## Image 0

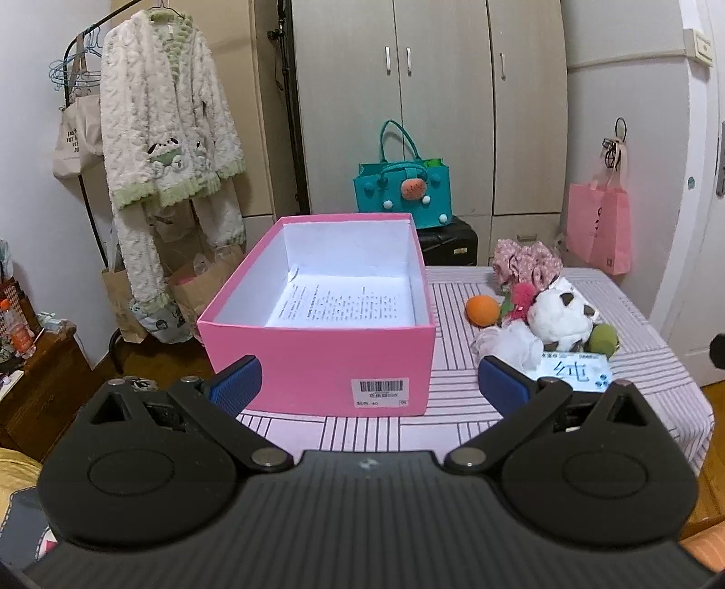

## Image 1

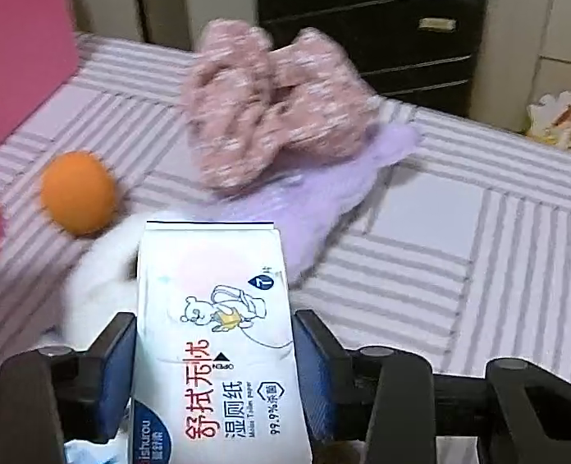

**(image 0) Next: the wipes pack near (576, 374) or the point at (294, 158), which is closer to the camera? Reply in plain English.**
Between the wipes pack near (576, 374) and the point at (294, 158), the one closer to the camera is the wipes pack near (576, 374).

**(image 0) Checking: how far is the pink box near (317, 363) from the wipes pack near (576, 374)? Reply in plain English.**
The distance of the pink box near (317, 363) from the wipes pack near (576, 374) is about 27 centimetres.

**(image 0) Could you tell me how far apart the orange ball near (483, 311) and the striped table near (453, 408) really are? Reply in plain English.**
The vector from the orange ball near (483, 311) to the striped table near (453, 408) has a length of 15 centimetres.

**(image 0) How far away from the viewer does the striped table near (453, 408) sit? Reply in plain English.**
Seen from the camera, the striped table near (453, 408) lies at a depth of 31 centimetres.

